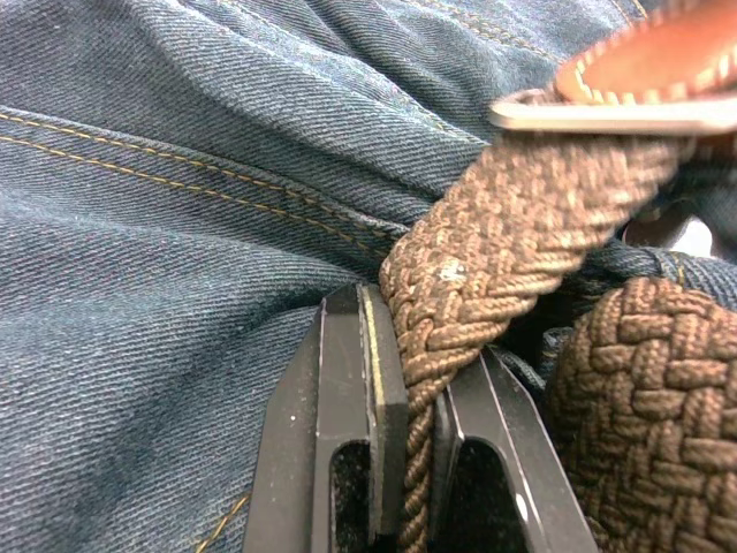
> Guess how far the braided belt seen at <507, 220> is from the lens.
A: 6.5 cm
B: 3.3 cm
A
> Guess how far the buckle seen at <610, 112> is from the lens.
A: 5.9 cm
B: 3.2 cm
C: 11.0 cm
A
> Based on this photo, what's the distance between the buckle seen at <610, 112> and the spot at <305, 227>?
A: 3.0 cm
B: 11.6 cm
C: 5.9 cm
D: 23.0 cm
C
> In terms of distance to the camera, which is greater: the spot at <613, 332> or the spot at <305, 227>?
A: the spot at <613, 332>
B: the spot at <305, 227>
B
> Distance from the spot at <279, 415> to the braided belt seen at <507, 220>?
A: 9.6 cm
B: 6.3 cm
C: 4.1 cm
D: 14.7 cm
C
